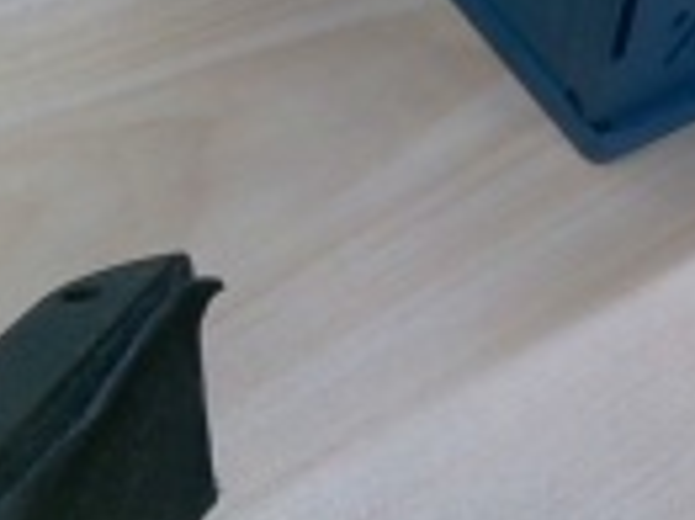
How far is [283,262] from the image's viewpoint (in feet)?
0.60

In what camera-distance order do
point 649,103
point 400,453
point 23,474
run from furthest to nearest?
point 649,103
point 400,453
point 23,474

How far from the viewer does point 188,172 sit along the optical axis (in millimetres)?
192

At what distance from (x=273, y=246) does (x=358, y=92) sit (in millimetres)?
35

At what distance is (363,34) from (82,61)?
0.05 meters

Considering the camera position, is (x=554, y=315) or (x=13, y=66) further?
(x=13, y=66)

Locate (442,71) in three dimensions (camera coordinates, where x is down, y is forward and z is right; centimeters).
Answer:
(-3.3, 20.4, 1.7)

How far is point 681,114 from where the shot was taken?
19.3 cm

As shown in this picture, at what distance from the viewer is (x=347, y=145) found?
195 mm

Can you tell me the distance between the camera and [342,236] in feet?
0.61

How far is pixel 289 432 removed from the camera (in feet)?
0.55

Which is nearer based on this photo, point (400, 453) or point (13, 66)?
point (400, 453)

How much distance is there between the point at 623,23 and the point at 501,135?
0.03m

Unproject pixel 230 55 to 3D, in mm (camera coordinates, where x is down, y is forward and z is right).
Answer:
(-36, 206, -20)

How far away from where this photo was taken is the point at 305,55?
0.676 ft

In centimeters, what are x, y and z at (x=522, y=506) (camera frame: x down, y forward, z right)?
(3.4, 15.9, 2.5)

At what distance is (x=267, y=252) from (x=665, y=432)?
6.7 centimetres

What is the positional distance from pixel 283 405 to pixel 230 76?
0.06 metres

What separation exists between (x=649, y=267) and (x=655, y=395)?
0.076 ft

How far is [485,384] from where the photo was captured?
6.69 inches

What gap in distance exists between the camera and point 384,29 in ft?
0.69

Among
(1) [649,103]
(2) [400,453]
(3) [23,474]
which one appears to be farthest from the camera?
(1) [649,103]

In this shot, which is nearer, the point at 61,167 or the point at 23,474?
the point at 23,474
